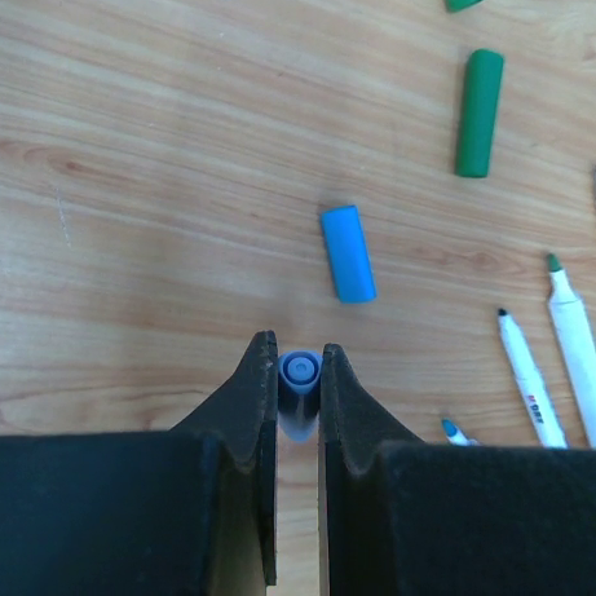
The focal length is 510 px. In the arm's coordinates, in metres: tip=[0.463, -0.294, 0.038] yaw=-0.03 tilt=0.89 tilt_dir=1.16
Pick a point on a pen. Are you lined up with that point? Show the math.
Pen: at (526, 375)
Spot straight below the gripper: (280, 343)
Offset right in the image ≈ 0.103 m
Offset up in the image ≈ -0.018 m
Image right, in the arm's axes = (cos(yaw), sin(yaw)) = (cos(-0.03), sin(-0.03)) = (1.000, -0.030)
Image up, in the arm's axes = (-sin(yaw), cos(yaw)) = (0.030, 1.000)
Move = offset right × image right + offset up × image up = 0.103 × (1.000, -0.030) + (-0.018) × (0.030, 1.000) = (0.102, -0.021) m
Target = tip + move = (0.463, -0.294) + (0.102, -0.021) = (0.565, -0.315) m
Distance to move = √(0.102² + (-0.021)²) = 0.104 m
Lined up (within 0.02 m)? 0.104 ≥ 0.02, so no
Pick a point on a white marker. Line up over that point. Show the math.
White marker: at (568, 310)
Spot straight below the gripper: (280, 343)
Offset right in the image ≈ 0.120 m
Offset up in the image ≈ 0.008 m
Image right, in the arm's axes = (cos(yaw), sin(yaw)) = (cos(-0.03), sin(-0.03)) = (1.000, -0.030)
Image up, in the arm's axes = (-sin(yaw), cos(yaw)) = (0.030, 1.000)
Move = offset right × image right + offset up × image up = 0.120 × (1.000, -0.030) + 0.008 × (0.030, 1.000) = (0.120, 0.004) m
Target = tip + move = (0.463, -0.294) + (0.120, 0.004) = (0.583, -0.290) m
Distance to move = √(0.120² + 0.004²) = 0.120 m
Already lined up (within 0.02 m)? 0.120 ≥ 0.02, so no
